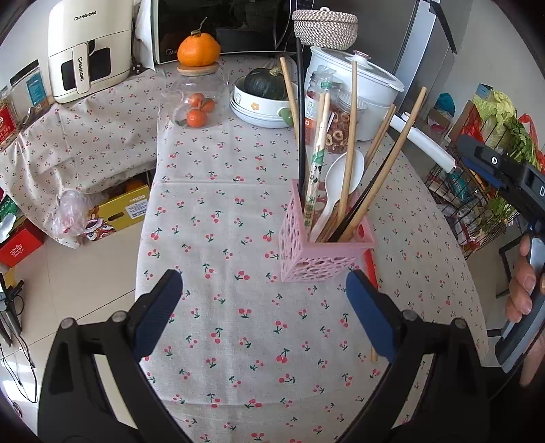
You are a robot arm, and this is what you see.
The estimated distance from the cherry-print tablecloth at pixel (221, 211) to the white spoon at pixel (337, 184) is 16 centimeters.
The estimated distance from point (273, 36) to the pink perforated utensil holder at pixel (318, 252) is 60 centimeters.
The estimated distance from point (106, 101) to point (126, 92) is 6 centimeters.
The estimated distance from point (217, 249) to point (254, 275) is 6 centimeters.
The estimated distance from point (254, 378) to point (208, 216) is 21 centimeters.
